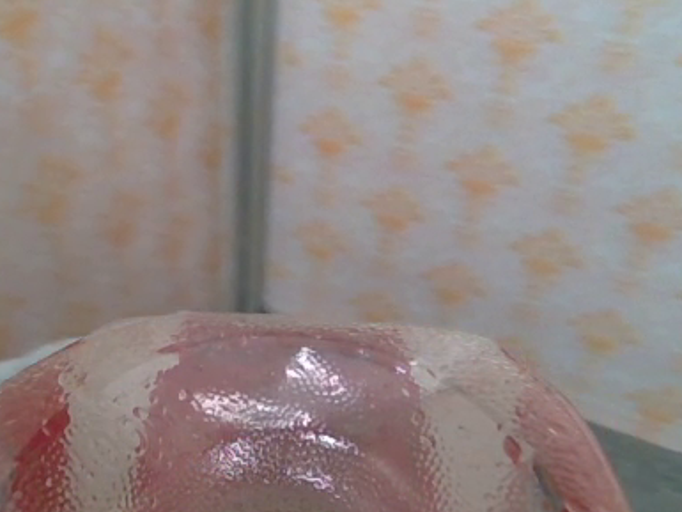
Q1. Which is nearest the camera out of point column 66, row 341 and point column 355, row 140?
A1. point column 66, row 341

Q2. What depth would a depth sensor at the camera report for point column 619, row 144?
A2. 0.577 m

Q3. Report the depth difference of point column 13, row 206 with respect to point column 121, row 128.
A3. -0.086 m

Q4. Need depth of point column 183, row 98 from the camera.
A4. 0.572 m

